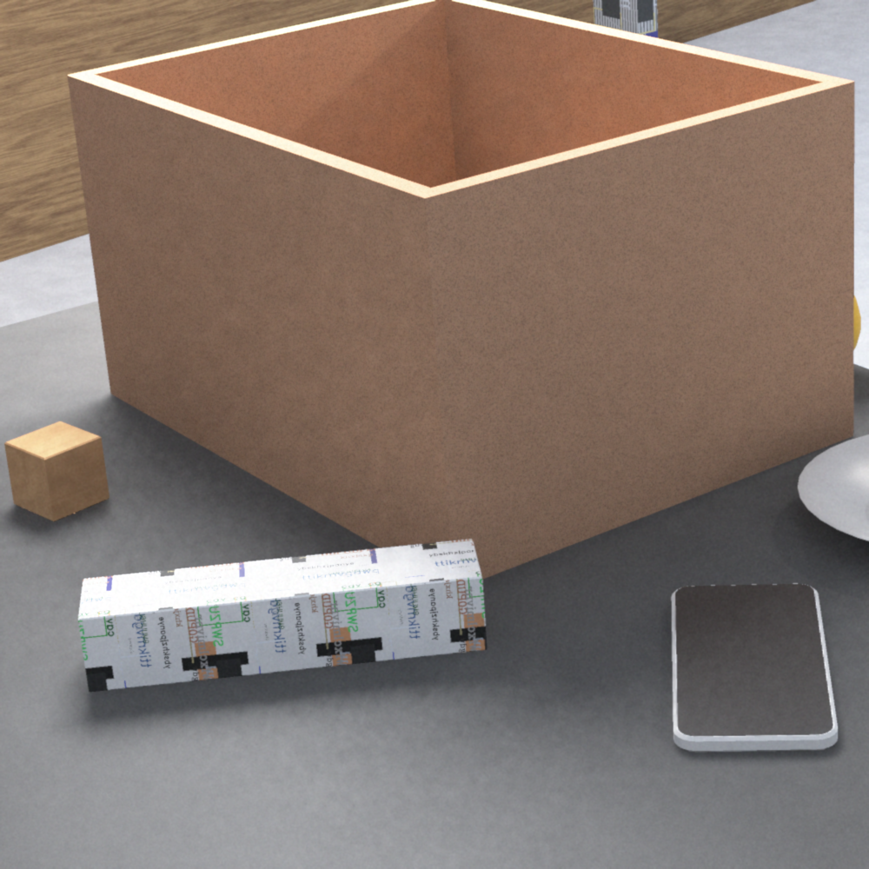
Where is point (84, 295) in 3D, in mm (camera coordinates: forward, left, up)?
(3849, 609, 243)

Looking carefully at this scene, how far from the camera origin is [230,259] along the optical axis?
129.9 centimetres

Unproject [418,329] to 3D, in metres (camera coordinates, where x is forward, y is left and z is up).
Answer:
(1.147, 0.008, 0.054)

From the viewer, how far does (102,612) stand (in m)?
1.10

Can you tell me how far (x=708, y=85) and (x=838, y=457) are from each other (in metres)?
0.25

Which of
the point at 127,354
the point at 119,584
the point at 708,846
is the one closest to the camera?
the point at 708,846

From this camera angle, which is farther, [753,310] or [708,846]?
[753,310]

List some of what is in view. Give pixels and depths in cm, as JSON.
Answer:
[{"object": "box", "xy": [281, 614], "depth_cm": 110.8}, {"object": "phone", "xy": [750, 669], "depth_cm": 107.3}]

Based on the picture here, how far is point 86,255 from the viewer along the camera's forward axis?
406.1 cm

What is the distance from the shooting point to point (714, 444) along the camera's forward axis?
127.7 centimetres

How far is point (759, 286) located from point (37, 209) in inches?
117.71

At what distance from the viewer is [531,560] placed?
1218mm

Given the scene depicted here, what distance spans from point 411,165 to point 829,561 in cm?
51.8

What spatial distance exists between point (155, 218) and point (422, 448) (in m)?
0.29

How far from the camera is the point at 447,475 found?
3.827ft

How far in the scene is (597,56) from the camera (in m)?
1.43

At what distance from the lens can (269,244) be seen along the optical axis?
4.116ft

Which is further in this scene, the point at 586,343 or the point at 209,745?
the point at 586,343
